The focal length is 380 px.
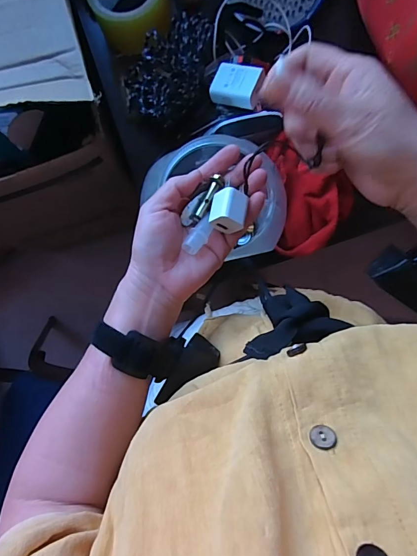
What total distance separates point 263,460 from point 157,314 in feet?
0.561

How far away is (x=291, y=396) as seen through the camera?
8.06 inches

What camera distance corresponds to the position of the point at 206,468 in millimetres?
202

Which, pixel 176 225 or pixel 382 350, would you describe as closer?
pixel 382 350

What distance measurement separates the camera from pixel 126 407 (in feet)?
1.000

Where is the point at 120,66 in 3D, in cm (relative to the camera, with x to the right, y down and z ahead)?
(-12.3, -29.3, 54.4)

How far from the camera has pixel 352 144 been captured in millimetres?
257

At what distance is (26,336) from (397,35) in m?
1.249

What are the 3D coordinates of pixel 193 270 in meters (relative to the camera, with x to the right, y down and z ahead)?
(-0.014, -0.005, 0.333)

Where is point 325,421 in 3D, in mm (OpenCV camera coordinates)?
(60, 75, 196)

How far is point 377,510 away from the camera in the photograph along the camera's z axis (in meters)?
0.156

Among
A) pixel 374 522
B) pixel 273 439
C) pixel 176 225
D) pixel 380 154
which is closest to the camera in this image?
pixel 374 522

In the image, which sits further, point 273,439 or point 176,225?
point 176,225

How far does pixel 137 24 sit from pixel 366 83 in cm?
35.5

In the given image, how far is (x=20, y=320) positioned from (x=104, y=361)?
1.096m

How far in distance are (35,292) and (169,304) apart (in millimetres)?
1069

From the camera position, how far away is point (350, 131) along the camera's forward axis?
253 millimetres

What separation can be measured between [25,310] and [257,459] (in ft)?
4.080

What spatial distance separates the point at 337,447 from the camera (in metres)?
0.184

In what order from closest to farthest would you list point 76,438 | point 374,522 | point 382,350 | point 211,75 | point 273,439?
point 374,522 < point 273,439 < point 382,350 < point 76,438 < point 211,75

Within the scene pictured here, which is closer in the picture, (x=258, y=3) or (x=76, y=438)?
(x=76, y=438)

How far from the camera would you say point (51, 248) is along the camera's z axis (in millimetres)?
1222

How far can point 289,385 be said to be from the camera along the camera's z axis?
20.7 cm
